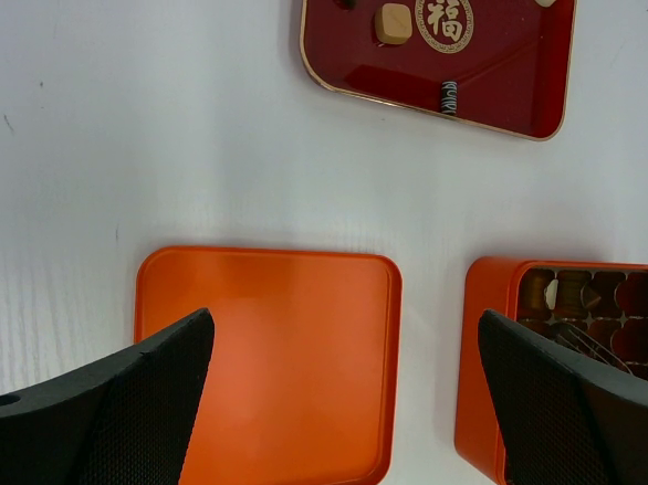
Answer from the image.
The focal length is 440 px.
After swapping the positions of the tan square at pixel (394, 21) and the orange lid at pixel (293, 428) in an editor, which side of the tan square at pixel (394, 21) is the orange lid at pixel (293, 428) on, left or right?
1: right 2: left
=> 1
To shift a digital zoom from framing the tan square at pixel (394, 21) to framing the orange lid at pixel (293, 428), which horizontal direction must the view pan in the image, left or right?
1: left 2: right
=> 1
